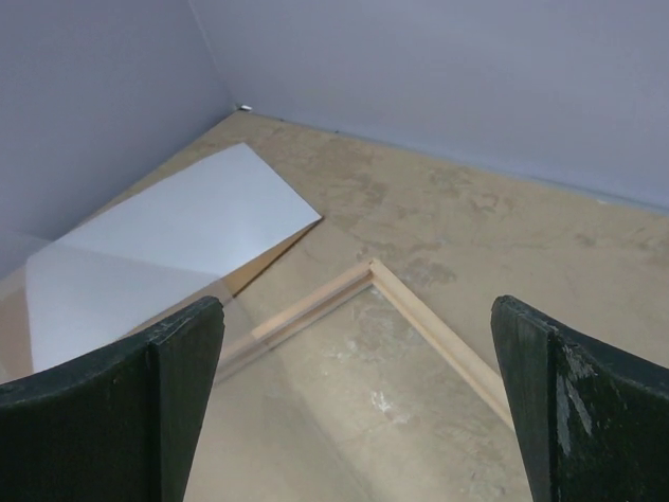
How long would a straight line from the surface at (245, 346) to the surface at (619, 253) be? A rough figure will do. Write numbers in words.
Four hundred sixteen millimetres
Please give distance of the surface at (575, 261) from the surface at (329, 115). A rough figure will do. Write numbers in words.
Four hundred eighty-four millimetres
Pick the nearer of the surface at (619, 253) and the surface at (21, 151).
The surface at (619, 253)
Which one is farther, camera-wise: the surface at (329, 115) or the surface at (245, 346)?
The surface at (329, 115)
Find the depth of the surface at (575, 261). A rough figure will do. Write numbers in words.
Four hundred seventy-six millimetres
